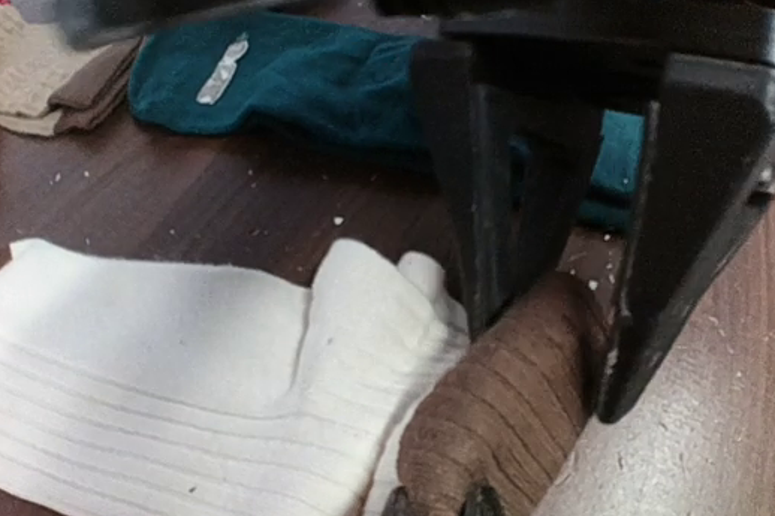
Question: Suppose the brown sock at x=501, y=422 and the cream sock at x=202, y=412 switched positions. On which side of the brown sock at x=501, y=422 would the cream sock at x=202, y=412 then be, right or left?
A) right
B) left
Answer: A)

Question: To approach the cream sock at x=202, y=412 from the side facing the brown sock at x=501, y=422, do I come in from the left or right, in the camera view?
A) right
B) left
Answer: A)

